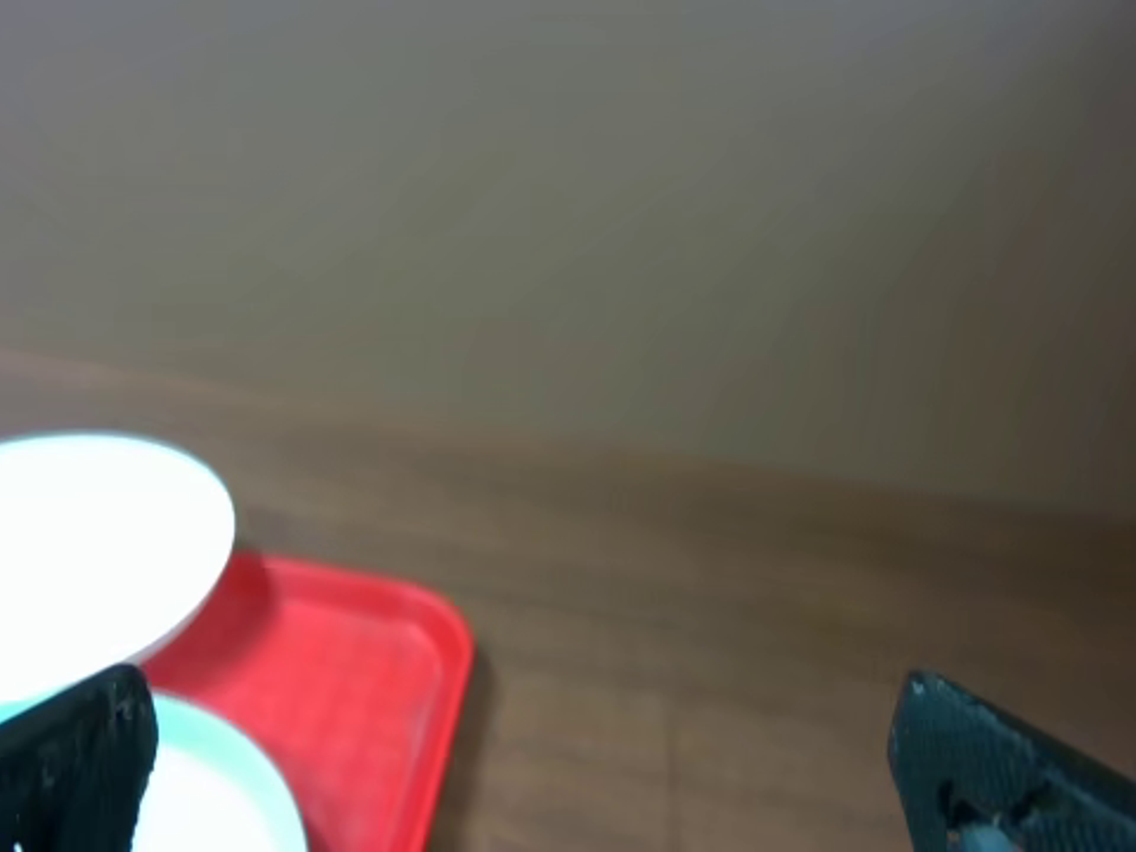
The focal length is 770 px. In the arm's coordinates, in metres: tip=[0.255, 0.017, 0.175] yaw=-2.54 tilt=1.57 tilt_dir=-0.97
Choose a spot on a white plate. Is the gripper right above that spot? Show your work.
White plate: at (10, 564)
Spot straight below the gripper: below the picture
Offset right in the picture: about -0.238 m
Offset up in the picture: about 0.248 m
Picture right, in the arm's axes = (cos(yaw), sin(yaw)) = (cos(-2.54), sin(-2.54)) = (-0.824, -0.566)
Picture up, in the arm's axes = (-sin(yaw), cos(yaw)) = (0.566, -0.824)
Move = offset right * picture right + offset up * picture up = -0.238 * (-0.824, -0.566) + 0.248 * (0.566, -0.824) = (0.336, -0.070) m
New position = tip + move = (0.255, 0.017) + (0.336, -0.070) = (0.591, -0.053) m
Distance to move = sqrt(0.336^2 + (-0.070)^2) = 0.343 m
Lined up (within 0.02 m)? 0.343 >= 0.02, so no
